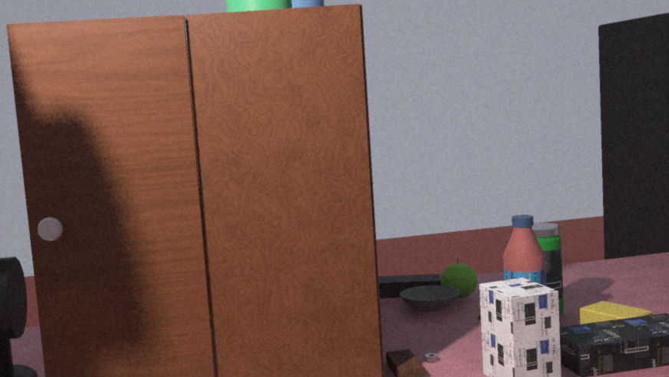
(1) How far into the scene is the surface at (486, 330), counting from the camera in centimeters? Roughly is fine. Write numbers in words.
Solution: one hundred three centimetres
(2) Checking: how far is the block seen at (405, 365) from my camera right now in centimeters? Roughly is fine. Write numbers in words.
Solution: one hundred five centimetres
(3) Quick one: depth of the bowl seen at (430, 295) in centimeters? Roughly is fine. Write numbers in words.
Solution: one hundred forty-two centimetres
